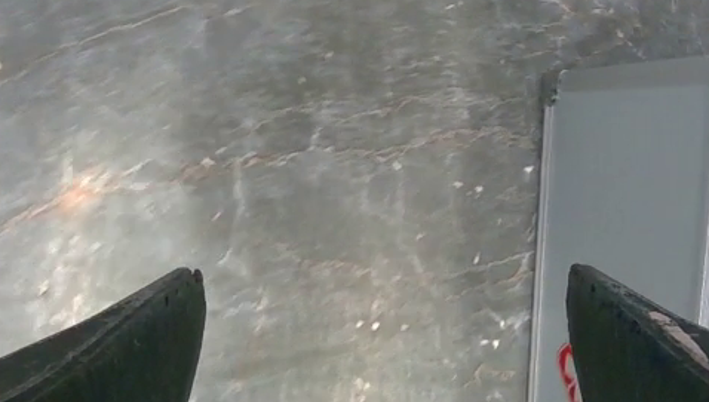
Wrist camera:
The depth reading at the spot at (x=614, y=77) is 24.6 centimeters.
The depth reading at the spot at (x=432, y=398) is 30.0 centimeters.
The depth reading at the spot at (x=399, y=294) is 28.9 centimeters.
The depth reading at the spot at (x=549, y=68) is 29.1 centimeters.
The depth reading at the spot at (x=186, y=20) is 25.5 centimeters.
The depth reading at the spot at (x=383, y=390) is 29.4 centimeters.
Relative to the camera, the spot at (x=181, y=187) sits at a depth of 26.3 centimeters.
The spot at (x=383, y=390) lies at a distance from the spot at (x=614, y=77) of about 16.9 centimeters.
